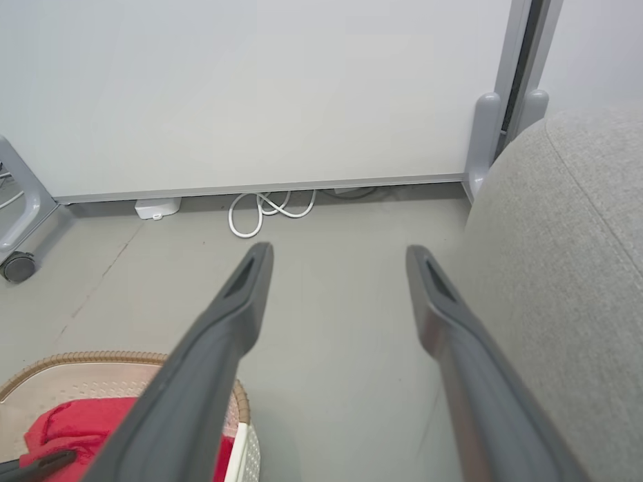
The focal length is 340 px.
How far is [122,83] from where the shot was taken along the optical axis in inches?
23.22

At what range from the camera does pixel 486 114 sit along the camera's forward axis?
1.869ft

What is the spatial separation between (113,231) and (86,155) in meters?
0.18

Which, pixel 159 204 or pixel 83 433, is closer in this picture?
pixel 83 433

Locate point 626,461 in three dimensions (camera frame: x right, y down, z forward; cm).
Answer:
(13.9, 10.1, 13.8)

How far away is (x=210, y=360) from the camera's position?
0.231ft

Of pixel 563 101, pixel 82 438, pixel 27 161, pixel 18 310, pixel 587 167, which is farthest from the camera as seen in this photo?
pixel 27 161

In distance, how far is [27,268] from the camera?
0.72 m

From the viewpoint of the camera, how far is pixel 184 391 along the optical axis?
0.209ft

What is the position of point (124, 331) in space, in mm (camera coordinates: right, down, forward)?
(-339, 155, 595)

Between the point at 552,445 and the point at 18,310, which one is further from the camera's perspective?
the point at 18,310

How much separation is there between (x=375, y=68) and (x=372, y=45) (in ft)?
0.12

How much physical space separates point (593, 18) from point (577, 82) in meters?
0.10

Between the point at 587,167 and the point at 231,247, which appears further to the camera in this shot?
the point at 231,247

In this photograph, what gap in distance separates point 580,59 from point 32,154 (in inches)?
41.19

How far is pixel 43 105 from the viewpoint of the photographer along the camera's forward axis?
630mm

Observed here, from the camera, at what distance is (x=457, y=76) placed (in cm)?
53.5

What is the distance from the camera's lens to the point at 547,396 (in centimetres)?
20.0

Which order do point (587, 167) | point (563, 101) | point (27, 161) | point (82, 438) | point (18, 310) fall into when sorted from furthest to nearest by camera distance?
point (27, 161), point (18, 310), point (563, 101), point (82, 438), point (587, 167)

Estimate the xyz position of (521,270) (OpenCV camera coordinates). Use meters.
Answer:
(0.153, 0.023, 0.248)

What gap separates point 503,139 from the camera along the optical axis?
611 millimetres

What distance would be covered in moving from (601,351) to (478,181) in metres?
0.52

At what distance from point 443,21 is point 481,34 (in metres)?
0.06
